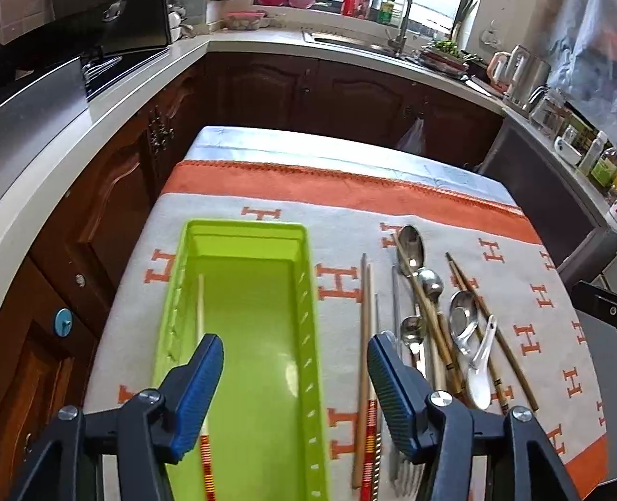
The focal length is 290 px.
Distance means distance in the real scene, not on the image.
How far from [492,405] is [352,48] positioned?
1053mm

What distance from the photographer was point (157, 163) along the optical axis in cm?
56.0

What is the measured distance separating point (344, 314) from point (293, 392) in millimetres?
93

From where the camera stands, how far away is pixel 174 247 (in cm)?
29.4

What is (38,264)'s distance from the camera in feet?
0.727

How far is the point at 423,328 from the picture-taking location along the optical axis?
27.1cm

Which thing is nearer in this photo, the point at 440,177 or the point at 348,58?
the point at 440,177

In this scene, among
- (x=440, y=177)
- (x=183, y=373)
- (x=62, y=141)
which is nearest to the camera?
(x=183, y=373)

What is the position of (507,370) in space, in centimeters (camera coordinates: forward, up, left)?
(26.3, -13.4, -23.5)

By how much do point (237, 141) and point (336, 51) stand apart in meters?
0.568

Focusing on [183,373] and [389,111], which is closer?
[183,373]

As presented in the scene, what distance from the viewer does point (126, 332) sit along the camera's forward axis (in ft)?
0.729

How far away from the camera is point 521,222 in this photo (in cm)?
48.1

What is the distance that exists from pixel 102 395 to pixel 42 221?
0.606 feet

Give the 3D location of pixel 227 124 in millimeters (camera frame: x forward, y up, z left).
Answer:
(929, 443, 276)

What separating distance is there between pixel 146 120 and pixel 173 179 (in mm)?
220

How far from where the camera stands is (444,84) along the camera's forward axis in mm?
830

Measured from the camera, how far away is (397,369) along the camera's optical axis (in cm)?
8.7

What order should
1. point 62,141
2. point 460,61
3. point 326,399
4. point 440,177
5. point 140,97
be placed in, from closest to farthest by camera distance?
point 326,399, point 62,141, point 140,97, point 440,177, point 460,61

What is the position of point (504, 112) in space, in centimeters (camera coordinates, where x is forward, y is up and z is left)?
(85.4, 53.8, -75.8)

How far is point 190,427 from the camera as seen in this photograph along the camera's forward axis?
68 mm

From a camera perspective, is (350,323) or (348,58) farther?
(348,58)

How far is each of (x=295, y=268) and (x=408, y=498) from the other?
0.802 feet
